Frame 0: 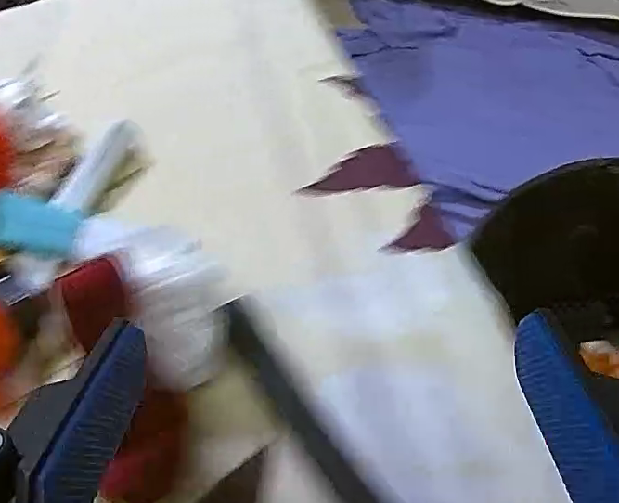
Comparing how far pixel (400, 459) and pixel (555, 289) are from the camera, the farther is pixel (555, 289).
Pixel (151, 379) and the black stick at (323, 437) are five centimetres apart.
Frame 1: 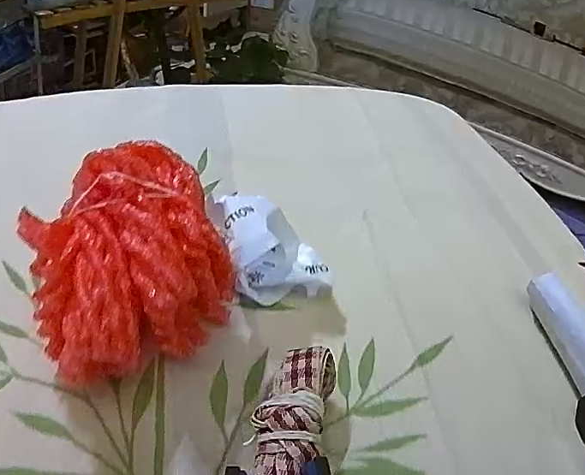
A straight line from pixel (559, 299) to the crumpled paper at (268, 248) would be eleven centimetres long.
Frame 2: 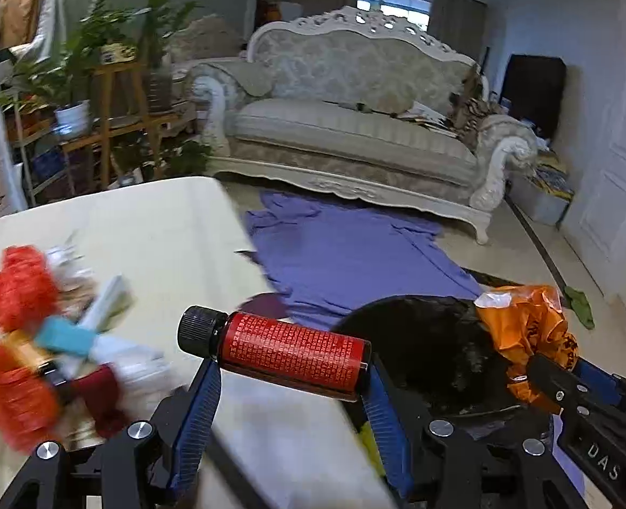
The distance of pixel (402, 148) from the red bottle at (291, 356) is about one hundred fifty-six centimetres.
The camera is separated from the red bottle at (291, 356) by eleven centimetres.
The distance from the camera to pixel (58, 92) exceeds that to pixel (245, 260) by sixty-five centimetres.
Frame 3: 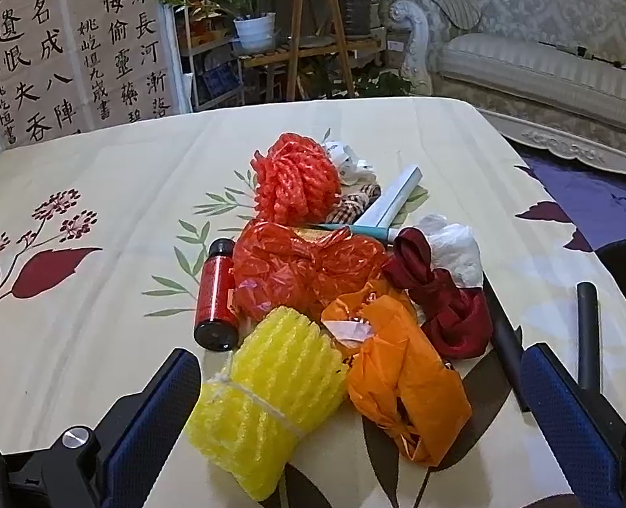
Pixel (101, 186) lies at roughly thirty-five centimetres from the camera.
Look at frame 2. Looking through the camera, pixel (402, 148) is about one hundred fifty centimetres away.
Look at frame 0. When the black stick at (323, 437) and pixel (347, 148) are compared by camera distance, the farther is pixel (347, 148).
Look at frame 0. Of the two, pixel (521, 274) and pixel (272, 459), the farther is pixel (521, 274).
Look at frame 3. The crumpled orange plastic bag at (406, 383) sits fourteen centimetres from the camera.
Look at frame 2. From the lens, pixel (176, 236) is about twenty-nine centimetres away.
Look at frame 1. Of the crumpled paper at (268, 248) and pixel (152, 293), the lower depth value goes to pixel (152, 293).
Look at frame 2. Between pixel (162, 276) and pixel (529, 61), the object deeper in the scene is pixel (529, 61).
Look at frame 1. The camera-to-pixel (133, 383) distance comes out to fourteen centimetres.
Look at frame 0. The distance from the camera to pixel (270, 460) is sixteen centimetres.
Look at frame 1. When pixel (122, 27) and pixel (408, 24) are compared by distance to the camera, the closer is pixel (122, 27).
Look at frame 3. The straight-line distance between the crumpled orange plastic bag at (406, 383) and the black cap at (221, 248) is fourteen centimetres.
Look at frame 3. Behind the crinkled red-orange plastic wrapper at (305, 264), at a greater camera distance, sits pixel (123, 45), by seventy-six centimetres.
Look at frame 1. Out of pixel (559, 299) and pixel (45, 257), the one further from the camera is pixel (559, 299).
